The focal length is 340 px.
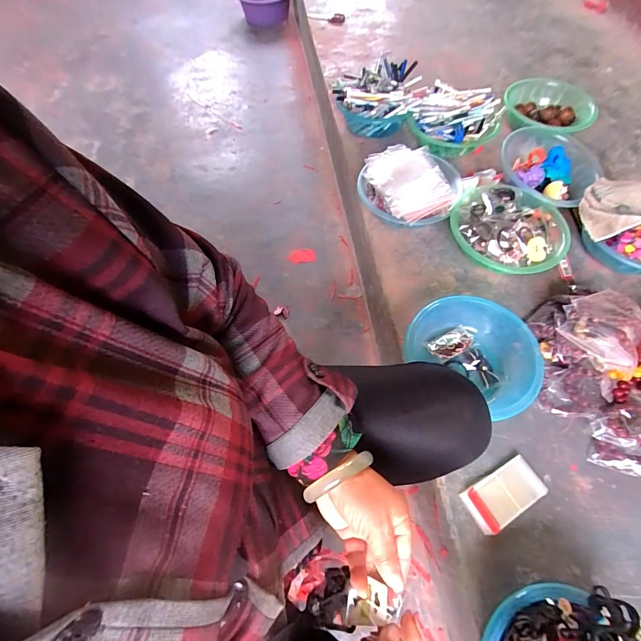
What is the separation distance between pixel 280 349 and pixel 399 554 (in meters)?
0.216

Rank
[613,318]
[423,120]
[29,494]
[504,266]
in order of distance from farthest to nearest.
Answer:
[423,120] > [504,266] > [613,318] > [29,494]

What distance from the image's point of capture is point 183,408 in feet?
0.629

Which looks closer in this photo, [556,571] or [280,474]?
[280,474]

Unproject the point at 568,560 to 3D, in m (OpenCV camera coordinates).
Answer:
(0.371, 0.359, 0.506)

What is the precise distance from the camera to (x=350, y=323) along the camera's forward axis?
2.959ft

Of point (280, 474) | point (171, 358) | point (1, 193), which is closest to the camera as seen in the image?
point (1, 193)

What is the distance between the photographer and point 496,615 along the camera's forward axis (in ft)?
1.404

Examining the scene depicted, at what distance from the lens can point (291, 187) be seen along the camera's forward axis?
1140 millimetres

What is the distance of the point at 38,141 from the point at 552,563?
741 millimetres

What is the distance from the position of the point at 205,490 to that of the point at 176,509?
0.018 meters

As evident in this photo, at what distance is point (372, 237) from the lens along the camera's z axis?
81.1 cm

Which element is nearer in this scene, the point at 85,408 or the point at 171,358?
the point at 85,408

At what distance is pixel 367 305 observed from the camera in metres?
0.924

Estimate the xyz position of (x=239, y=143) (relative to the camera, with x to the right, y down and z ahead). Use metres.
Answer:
(-0.312, -0.685, 1.309)

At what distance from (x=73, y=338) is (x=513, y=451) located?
65.2 centimetres

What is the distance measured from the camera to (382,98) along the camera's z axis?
869 mm

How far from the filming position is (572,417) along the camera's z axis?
587 millimetres

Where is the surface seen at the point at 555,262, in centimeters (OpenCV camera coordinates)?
(46.6, -11.5, 67.2)

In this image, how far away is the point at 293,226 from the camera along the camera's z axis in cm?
110.8

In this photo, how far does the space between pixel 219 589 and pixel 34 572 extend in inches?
3.87

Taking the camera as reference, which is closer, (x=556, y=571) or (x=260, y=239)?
(x=556, y=571)

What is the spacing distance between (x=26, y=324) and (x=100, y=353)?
3.4cm
